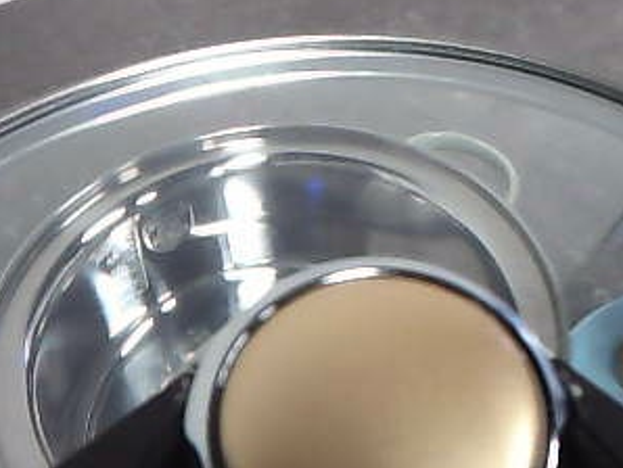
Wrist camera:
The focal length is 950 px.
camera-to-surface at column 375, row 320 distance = 0.111 m
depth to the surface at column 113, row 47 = 0.732 m
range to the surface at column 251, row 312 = 0.115 m
